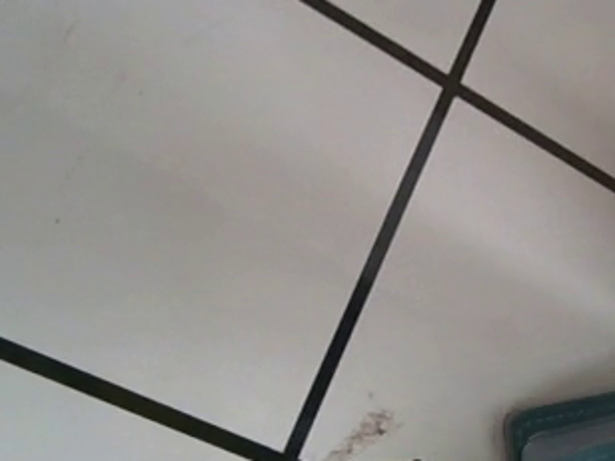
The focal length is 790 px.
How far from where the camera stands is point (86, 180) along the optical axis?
17.3 cm

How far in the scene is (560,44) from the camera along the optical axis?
0.209 m

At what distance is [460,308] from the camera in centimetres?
19.3

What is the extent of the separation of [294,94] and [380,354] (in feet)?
0.211

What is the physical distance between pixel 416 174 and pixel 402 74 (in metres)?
0.025

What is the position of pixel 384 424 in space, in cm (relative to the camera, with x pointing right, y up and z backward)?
(1.8, -4.5, -18.6)

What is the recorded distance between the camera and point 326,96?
0.621 feet

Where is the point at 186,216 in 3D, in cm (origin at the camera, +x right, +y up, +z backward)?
(-2.6, 0.3, -17.8)

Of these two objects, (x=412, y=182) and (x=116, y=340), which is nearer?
(x=116, y=340)

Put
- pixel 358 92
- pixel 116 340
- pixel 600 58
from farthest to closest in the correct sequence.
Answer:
pixel 600 58 > pixel 358 92 > pixel 116 340

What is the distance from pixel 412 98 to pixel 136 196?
70mm

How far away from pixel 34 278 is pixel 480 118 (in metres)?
0.111

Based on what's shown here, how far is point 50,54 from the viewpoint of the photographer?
6.82 inches

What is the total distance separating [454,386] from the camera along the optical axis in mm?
191

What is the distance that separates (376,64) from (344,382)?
0.077 meters

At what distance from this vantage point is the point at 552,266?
0.663 feet

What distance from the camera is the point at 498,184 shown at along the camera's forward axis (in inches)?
7.87

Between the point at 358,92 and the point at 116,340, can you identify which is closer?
the point at 116,340

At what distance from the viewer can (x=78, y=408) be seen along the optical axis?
168mm

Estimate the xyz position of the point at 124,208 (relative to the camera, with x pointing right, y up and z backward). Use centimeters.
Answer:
(-3.8, 0.5, -17.4)

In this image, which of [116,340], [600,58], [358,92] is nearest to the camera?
[116,340]

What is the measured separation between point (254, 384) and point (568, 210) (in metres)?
0.094
